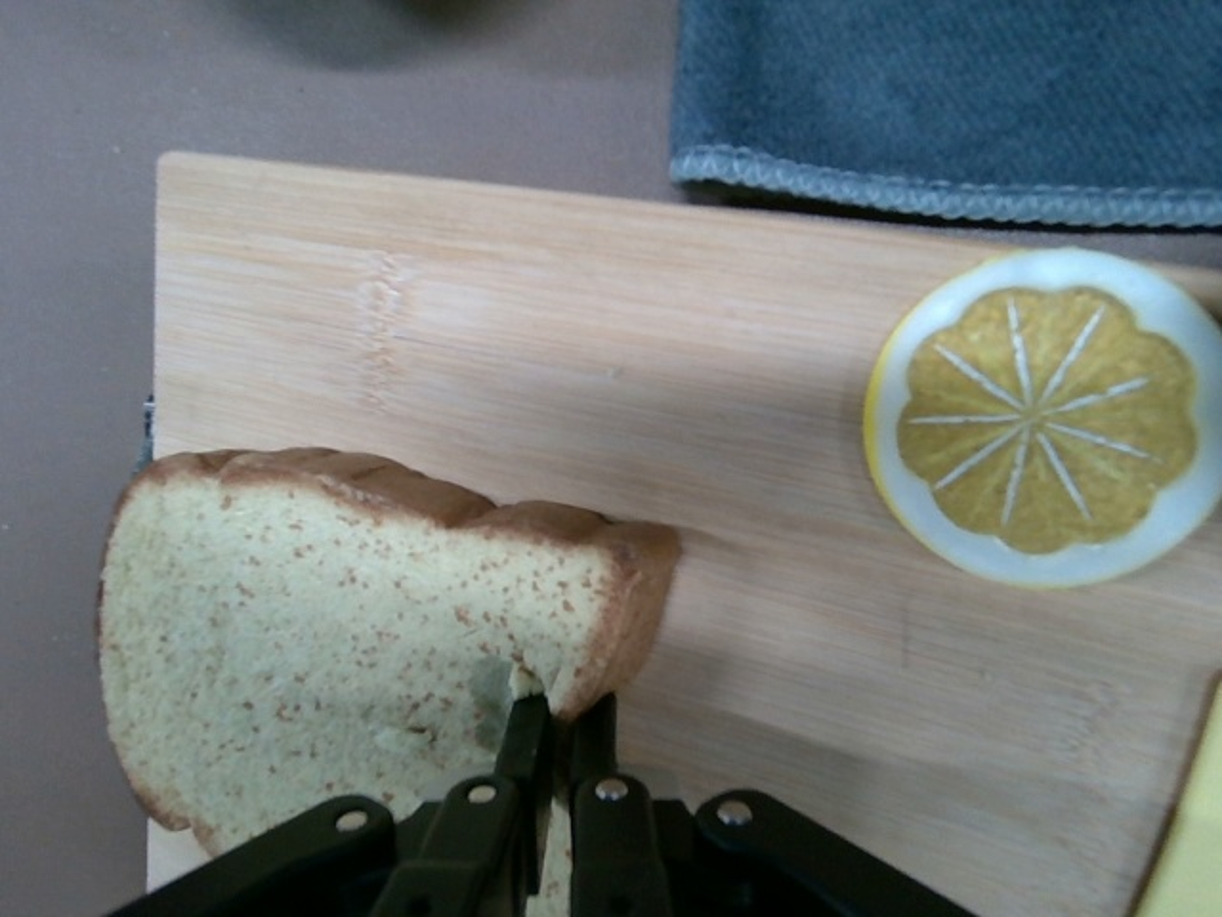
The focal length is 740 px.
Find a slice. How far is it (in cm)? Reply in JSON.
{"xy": [329, 621], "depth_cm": 16.2}
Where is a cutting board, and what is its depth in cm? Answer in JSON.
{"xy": [621, 358], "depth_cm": 15.2}
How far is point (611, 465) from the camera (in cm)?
15.6
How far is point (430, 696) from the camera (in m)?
0.157
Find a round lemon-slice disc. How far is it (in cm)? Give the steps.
Position in the image: (1045, 396)
Opposite edges: (1042, 251), (1042, 585)
Size in the image = 585 - 251 = 334 px
True size ≈ 5.8 cm
Distance from the camera = focal length × true size / size in the image = 740 × 5.8 / 334 = 12.9 cm
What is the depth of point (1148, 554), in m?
0.125
